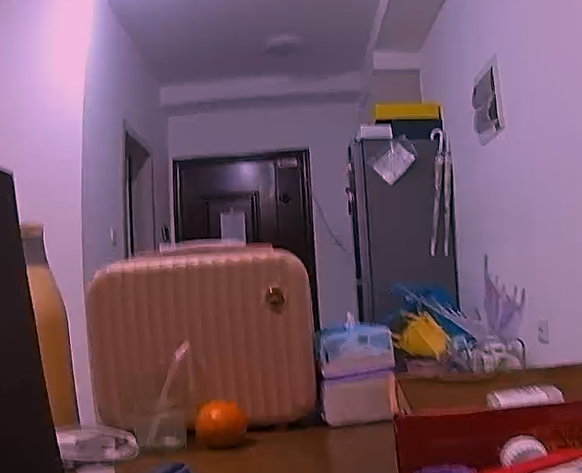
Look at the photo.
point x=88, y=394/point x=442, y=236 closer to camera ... Point x=88, y=394.
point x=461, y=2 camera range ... 2.94 m.
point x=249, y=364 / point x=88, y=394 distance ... 2.44 m.
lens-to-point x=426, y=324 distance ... 2.98 m.
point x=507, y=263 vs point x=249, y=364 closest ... Point x=249, y=364.
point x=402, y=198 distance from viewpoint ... 3.43 m.
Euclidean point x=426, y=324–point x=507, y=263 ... 0.62 m.
